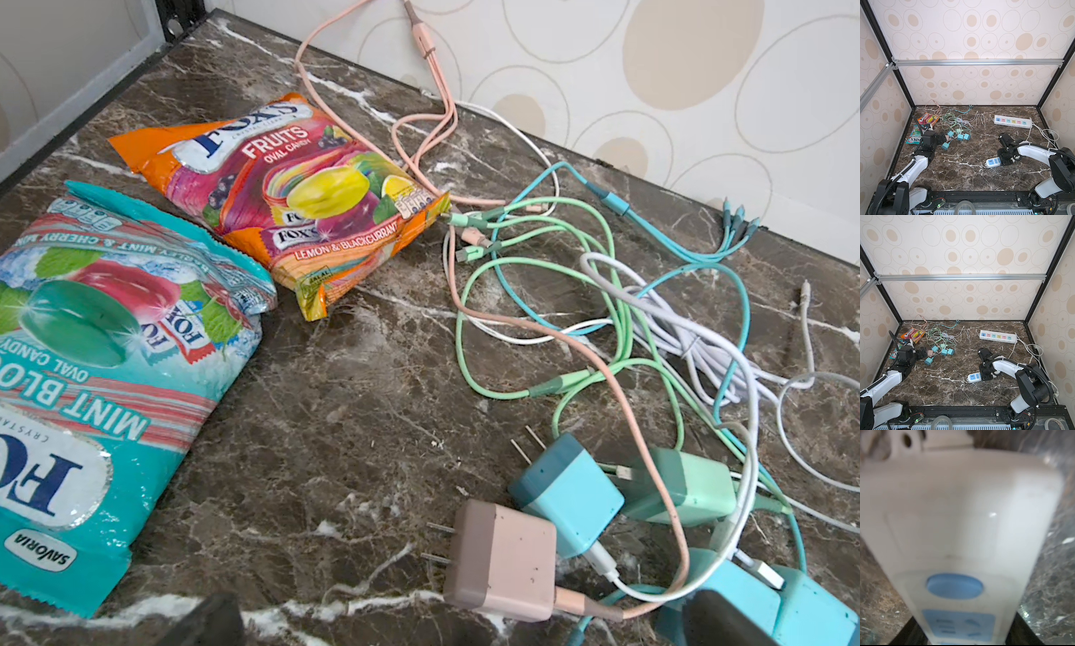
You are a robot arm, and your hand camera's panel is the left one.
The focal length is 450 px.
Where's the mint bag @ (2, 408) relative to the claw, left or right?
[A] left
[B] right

[A] left

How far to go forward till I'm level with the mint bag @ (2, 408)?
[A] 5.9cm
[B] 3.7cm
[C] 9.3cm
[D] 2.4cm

[C] 9.3cm

